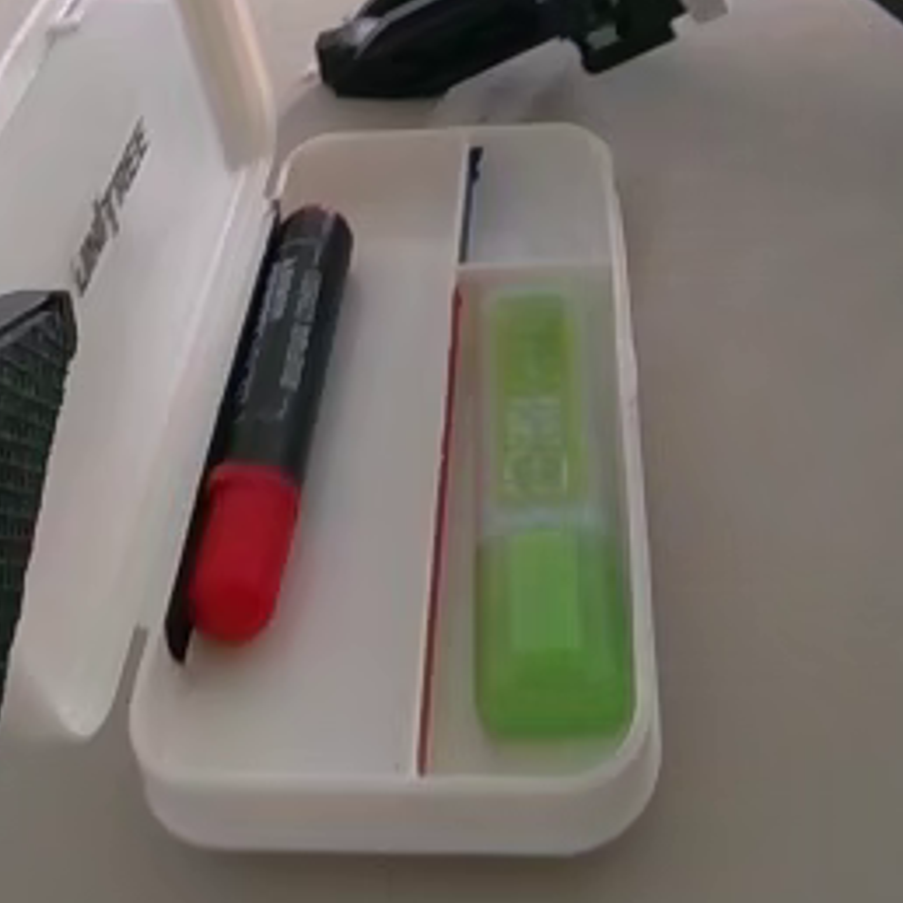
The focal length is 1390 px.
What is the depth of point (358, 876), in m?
0.234
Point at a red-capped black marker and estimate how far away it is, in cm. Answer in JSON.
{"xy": [250, 516], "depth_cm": 27.7}
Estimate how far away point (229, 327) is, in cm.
33.5
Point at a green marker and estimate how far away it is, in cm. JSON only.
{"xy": [554, 589], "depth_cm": 26.4}
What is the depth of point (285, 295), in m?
0.331
